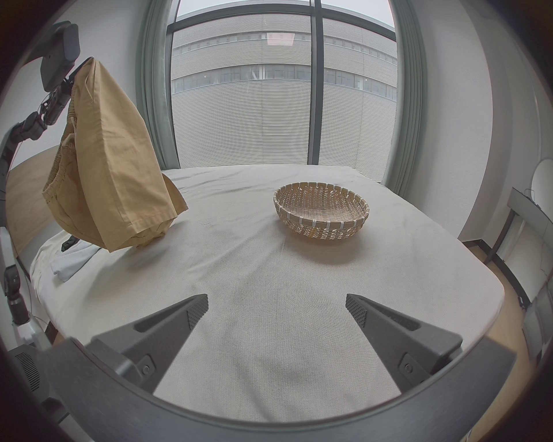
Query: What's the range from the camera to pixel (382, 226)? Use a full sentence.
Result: Pixel (382, 226) sits 0.429 m from the camera.
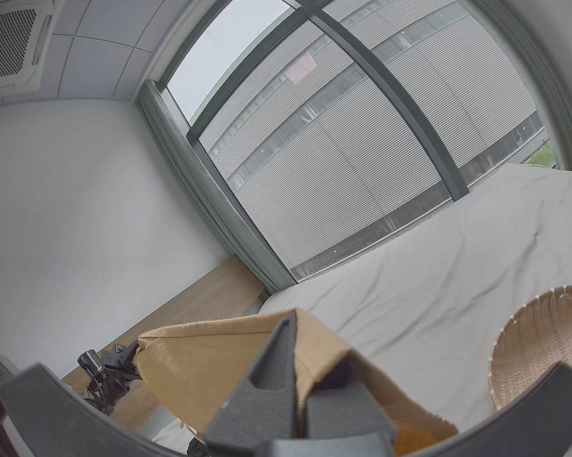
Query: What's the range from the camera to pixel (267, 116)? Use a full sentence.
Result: Pixel (267, 116) sits 1.285 m from the camera.
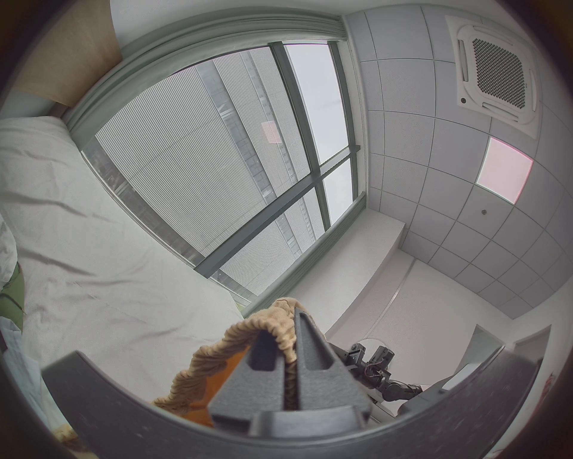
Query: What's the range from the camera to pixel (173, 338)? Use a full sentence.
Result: Pixel (173, 338) sits 0.427 m from the camera.
